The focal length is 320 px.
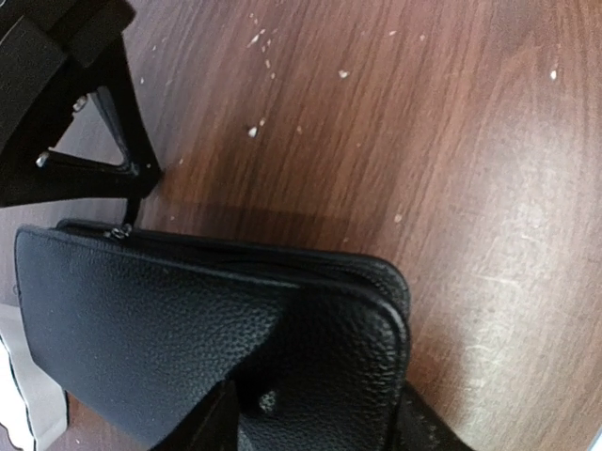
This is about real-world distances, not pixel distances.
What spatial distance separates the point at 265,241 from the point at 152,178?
0.205ft

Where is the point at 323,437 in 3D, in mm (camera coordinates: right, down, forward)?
(4, 60, 81)

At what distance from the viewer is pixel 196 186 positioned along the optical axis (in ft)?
0.447

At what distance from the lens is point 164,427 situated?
10.0cm

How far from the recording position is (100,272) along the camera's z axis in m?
0.109

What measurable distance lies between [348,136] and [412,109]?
2.7 centimetres

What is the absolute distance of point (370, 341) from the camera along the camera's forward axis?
3.08 inches

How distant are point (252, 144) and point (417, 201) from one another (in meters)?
0.070

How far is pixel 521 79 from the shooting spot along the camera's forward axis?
0.093m

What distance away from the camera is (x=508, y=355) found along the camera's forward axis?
9.4 cm

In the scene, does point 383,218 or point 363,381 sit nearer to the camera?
point 363,381

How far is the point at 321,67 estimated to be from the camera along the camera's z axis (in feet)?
0.390

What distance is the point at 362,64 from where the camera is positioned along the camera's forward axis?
0.372ft

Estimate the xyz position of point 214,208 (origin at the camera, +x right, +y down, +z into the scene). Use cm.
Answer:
(-4.1, -1.1, 13.2)

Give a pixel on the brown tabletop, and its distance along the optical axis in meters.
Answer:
(451, 141), 0.103 meters

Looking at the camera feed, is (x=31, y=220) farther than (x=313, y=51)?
Yes
